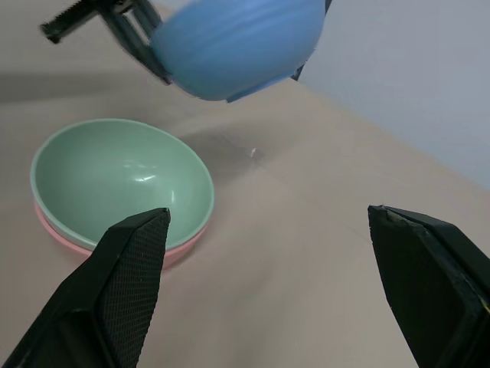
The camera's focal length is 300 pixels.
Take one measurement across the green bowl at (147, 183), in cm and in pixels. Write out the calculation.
True size ≈ 13.5 cm
Opposite edges: (31, 185), (212, 183)
Size in pixels = √((212 - 31)² + (185 - 183)²) = 181 px
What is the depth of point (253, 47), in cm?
20.6
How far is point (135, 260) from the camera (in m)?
0.07
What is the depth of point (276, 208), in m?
0.35
